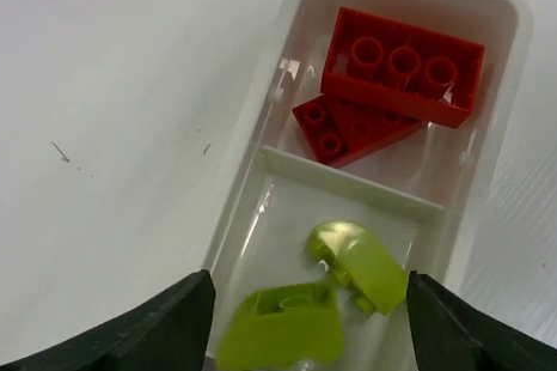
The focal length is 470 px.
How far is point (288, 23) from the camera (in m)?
0.18
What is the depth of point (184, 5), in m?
0.24
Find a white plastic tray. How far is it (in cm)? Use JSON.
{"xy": [313, 193], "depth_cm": 22.5}
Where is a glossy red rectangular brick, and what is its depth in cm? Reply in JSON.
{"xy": [387, 65], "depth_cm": 19.4}
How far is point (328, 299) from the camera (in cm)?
18.6
